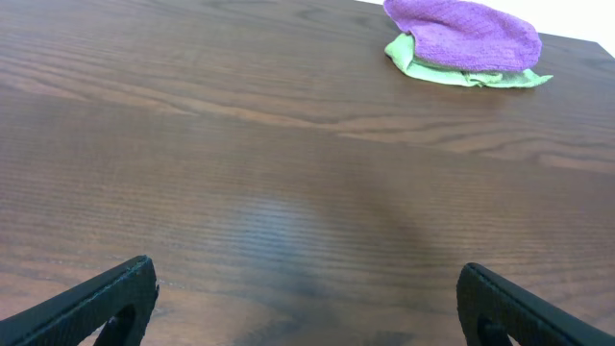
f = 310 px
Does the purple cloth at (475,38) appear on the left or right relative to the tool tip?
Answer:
Right
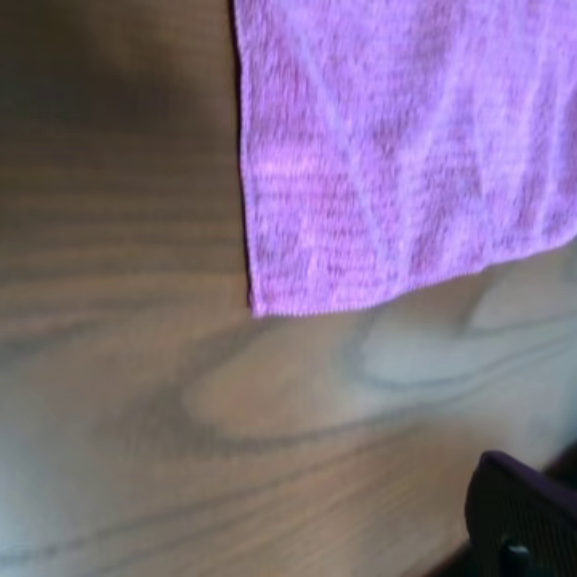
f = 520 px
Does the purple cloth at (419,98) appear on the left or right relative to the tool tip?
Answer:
Right
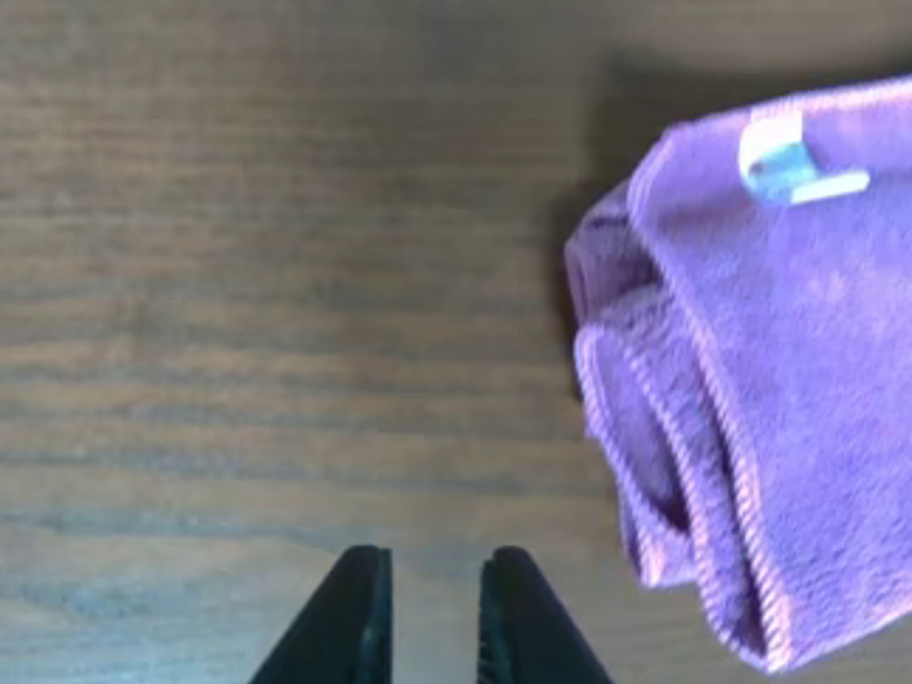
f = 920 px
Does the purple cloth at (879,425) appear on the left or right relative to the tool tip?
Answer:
Right
